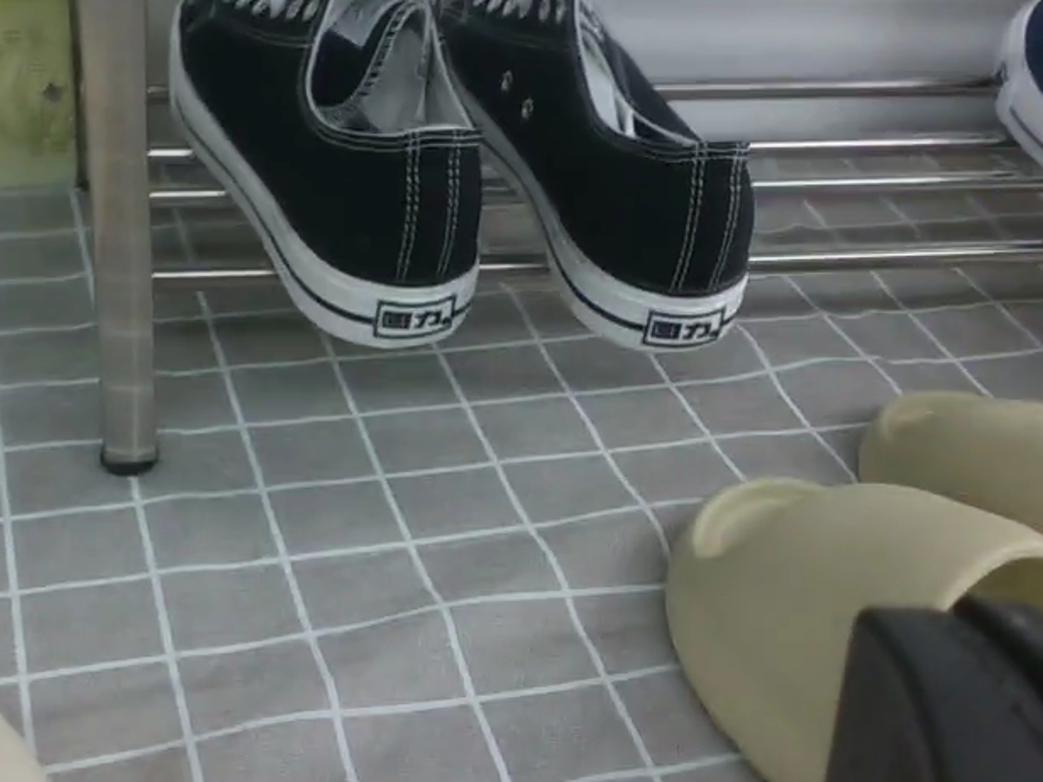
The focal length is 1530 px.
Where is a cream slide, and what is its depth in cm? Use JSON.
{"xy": [798, 552], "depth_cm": 48.7}
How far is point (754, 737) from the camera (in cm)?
48.0
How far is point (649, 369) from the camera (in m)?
0.673
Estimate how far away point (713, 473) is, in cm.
61.5
